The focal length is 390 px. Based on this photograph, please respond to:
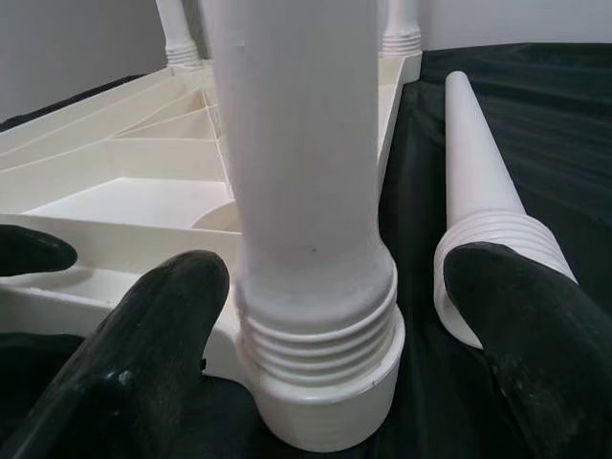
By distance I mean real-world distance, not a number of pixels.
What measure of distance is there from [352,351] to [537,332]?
0.041 m

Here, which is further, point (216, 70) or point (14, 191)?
point (14, 191)

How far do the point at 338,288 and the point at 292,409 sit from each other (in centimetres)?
3.7

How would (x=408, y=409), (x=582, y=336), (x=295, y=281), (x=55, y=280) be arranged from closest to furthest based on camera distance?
1. (x=582, y=336)
2. (x=295, y=281)
3. (x=408, y=409)
4. (x=55, y=280)

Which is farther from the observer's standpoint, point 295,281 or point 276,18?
point 295,281

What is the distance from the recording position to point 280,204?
0.255ft

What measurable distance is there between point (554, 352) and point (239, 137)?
6.6 centimetres

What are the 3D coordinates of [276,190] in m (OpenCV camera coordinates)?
(-0.006, -0.007, 0.076)

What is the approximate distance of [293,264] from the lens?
0.085 meters

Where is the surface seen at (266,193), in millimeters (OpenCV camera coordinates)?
(-8, -6, 78)

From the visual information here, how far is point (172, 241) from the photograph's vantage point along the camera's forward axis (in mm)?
156

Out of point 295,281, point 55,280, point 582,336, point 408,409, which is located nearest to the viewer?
point 582,336

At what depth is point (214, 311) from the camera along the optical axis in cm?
8.6

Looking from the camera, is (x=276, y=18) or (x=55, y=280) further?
(x=55, y=280)

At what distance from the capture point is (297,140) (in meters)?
0.070

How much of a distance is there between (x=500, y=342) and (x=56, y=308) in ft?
0.492

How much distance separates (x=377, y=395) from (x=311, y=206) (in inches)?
2.30

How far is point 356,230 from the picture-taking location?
85 millimetres

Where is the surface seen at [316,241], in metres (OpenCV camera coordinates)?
(0.002, 0.003, 0.082)

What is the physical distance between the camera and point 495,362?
0.080 metres

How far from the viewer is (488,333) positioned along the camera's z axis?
0.268 ft

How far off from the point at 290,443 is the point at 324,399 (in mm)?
27

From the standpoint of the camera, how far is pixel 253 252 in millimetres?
90
